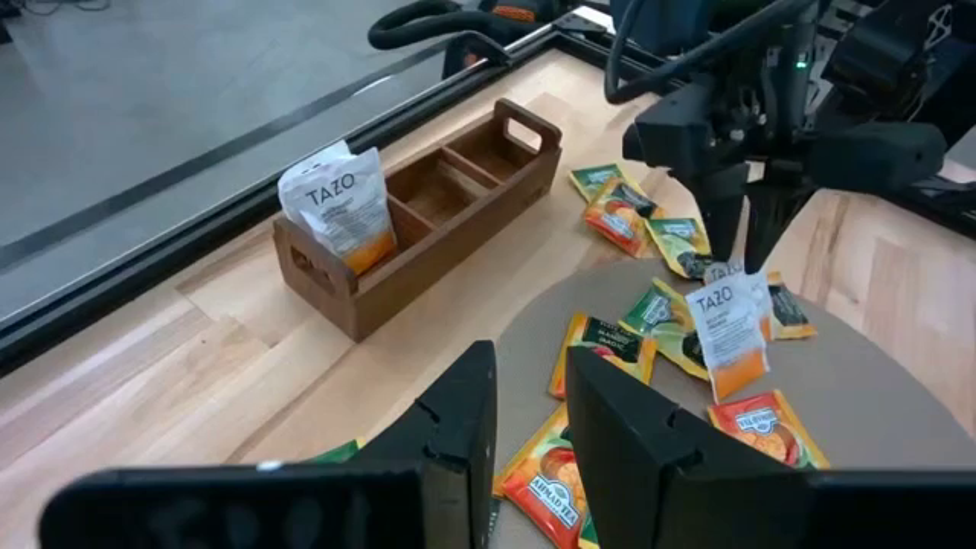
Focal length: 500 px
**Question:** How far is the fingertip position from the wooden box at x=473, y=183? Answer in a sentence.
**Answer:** The separation between the fingertips and the wooden box at x=473, y=183 measures 31.2 cm.

